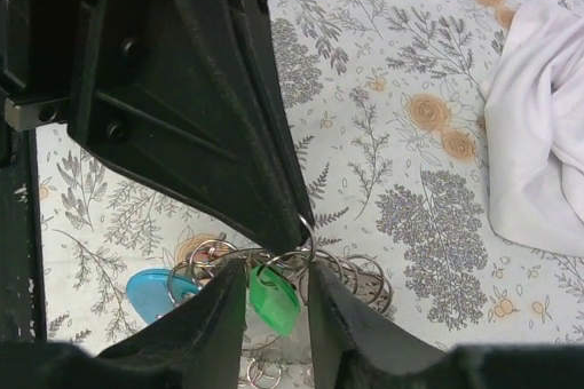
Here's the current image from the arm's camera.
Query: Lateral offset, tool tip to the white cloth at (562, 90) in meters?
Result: 0.228 m right to line up with the white cloth at (562, 90).
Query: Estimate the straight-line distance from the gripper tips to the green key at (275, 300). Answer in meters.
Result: Roughly 0.020 m.
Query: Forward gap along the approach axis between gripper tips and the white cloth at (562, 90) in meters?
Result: Roughly 0.224 m.
